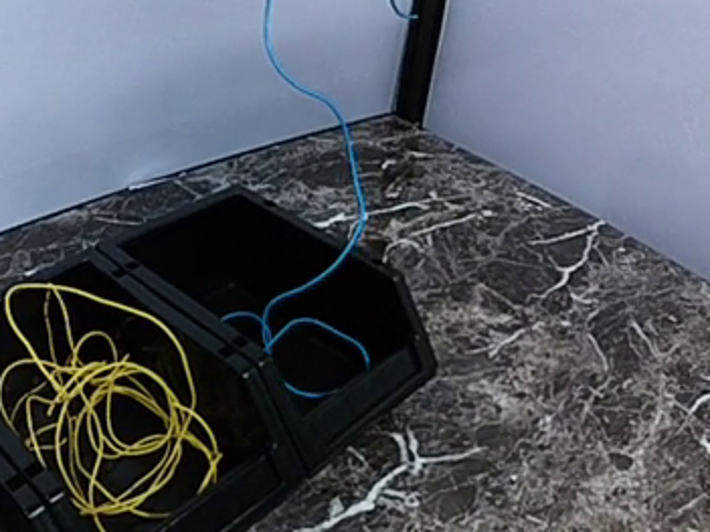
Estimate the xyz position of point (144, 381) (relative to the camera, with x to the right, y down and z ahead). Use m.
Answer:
(-0.122, 0.066, 0.385)

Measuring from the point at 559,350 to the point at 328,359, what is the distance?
6.82 inches

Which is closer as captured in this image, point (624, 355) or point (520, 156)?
point (624, 355)

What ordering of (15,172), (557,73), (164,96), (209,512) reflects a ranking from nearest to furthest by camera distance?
(209,512), (15,172), (164,96), (557,73)

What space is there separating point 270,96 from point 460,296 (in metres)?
0.331

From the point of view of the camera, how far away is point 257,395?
1.068ft

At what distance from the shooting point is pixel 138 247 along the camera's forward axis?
0.410 m

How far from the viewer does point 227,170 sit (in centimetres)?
66.3

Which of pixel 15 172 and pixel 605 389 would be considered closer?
pixel 605 389

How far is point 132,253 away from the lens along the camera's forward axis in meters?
0.408

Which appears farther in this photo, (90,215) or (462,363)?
(90,215)

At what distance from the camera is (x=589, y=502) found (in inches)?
14.91

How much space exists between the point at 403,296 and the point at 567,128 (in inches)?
17.86

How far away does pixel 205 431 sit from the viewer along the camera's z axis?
1.191ft

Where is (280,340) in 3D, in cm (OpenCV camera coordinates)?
(-5.0, 5.0, 46.0)

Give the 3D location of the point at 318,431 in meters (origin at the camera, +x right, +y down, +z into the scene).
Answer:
(-0.019, 0.085, 0.348)

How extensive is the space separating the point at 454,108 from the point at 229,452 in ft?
2.064

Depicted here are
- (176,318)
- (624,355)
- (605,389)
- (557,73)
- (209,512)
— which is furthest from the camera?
(557,73)

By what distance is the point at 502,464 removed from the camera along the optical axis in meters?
0.398

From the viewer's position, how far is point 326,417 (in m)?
0.355

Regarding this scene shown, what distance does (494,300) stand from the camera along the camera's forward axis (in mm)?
538

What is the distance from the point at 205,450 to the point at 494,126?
0.610 metres

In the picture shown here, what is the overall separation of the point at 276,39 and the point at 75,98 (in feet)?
0.750
